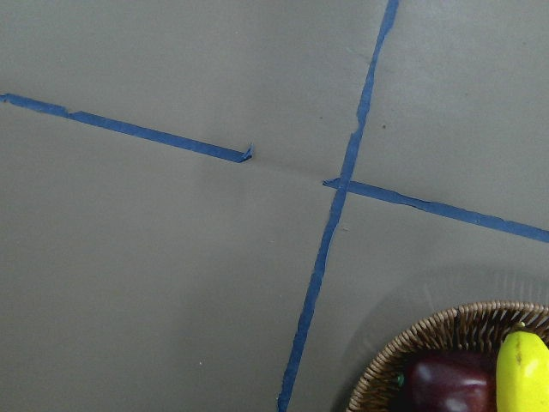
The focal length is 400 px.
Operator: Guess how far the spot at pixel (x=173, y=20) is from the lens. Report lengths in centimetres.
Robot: Around 37.1 cm.
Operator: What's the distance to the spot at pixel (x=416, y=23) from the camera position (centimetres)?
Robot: Around 34.7 cm.
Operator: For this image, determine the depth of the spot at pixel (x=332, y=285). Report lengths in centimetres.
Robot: Around 33.7 cm.
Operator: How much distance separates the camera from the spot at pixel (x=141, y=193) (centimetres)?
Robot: Around 36.1 cm.
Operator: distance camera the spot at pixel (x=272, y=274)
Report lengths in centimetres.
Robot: Around 34.3 cm.
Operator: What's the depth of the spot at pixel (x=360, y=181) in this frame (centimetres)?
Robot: Around 34.1 cm.
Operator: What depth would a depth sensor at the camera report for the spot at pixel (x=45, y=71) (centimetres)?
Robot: Around 38.1 cm.
